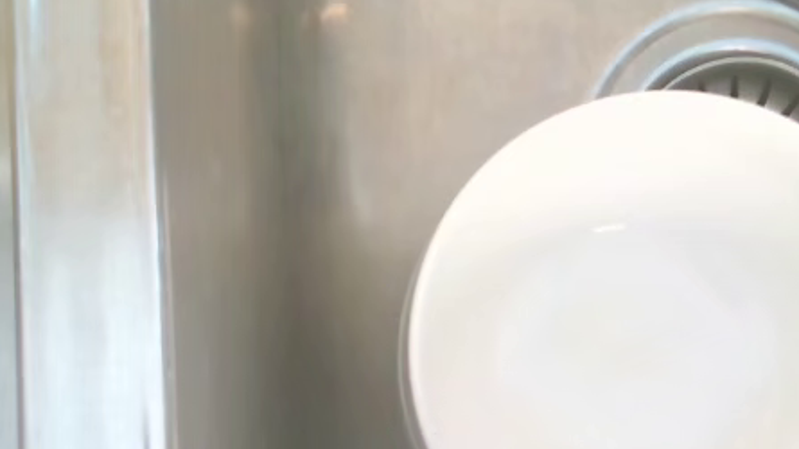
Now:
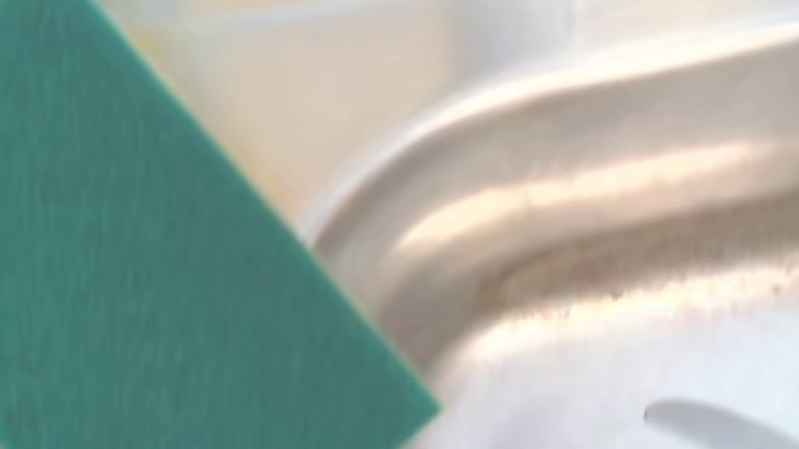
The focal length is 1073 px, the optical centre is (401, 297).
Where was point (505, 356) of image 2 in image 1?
out of view
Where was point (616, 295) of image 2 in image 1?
out of view
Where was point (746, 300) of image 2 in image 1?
out of view
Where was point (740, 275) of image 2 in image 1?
out of view
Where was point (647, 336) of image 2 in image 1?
out of view
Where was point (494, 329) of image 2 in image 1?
out of view
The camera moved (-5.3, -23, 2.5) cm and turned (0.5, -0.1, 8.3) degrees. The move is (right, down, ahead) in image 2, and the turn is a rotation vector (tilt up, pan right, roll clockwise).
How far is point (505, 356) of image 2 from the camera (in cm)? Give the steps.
Same point in image 1: out of view, so can't triangulate
Estimated depth ≈ 42.1 cm
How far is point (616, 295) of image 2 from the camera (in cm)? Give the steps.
Same point in image 1: out of view, so can't triangulate
Estimated depth ≈ 42.1 cm
